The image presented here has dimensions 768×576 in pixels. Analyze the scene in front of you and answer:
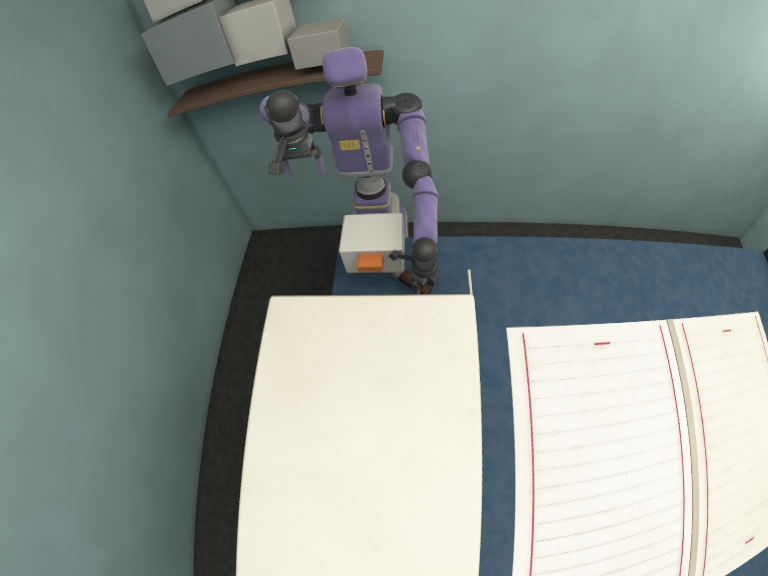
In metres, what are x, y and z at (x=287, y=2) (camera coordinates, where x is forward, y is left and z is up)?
(0.898, 0.356, 1.054)

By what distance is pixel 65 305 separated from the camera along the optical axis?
2.641 feet

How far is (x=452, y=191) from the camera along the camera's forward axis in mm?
1898

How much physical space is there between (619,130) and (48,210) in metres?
2.52

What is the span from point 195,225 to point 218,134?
20.14 inches

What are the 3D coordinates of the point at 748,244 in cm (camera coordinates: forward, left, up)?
(170.4, -321.1, 38.3)

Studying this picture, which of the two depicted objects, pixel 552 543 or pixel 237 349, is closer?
pixel 552 543

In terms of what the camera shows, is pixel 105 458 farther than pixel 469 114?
No

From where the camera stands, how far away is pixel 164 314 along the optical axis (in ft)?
4.51

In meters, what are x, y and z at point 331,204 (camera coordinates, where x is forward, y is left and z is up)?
(2.044, 0.327, 0.520)

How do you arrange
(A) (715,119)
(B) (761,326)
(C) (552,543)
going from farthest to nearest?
(A) (715,119)
(B) (761,326)
(C) (552,543)

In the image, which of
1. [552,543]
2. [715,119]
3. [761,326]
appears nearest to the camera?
[552,543]

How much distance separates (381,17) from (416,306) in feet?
3.78

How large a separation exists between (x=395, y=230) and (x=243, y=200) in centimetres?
146.8

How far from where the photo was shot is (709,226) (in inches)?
71.22

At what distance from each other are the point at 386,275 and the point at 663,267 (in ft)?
3.57

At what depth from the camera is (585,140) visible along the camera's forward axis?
145.2 centimetres

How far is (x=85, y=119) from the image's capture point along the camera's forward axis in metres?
0.80

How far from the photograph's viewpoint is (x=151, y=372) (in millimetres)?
1251

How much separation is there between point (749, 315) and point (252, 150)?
8.487ft

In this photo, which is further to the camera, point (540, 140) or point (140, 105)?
point (540, 140)

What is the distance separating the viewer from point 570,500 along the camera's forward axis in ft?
2.28

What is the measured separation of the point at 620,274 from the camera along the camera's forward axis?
3.321 feet
